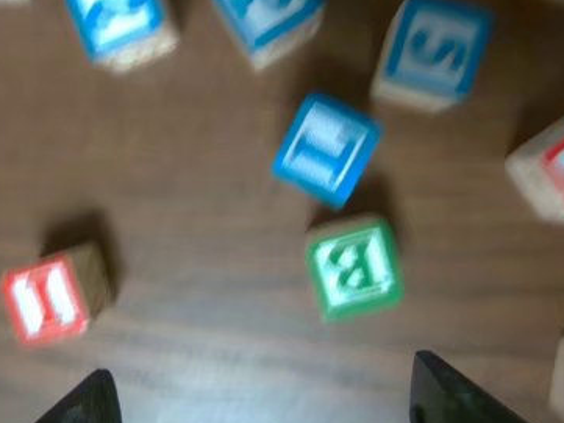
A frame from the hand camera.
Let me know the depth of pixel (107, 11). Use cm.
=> ~18.3 cm.
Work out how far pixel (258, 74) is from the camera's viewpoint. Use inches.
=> ~8.4 in.
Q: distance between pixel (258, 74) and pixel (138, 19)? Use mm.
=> ~54 mm.
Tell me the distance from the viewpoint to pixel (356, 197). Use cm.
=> ~21.5 cm.
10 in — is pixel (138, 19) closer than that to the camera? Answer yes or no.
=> Yes.
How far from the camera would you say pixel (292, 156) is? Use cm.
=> ~18.5 cm.
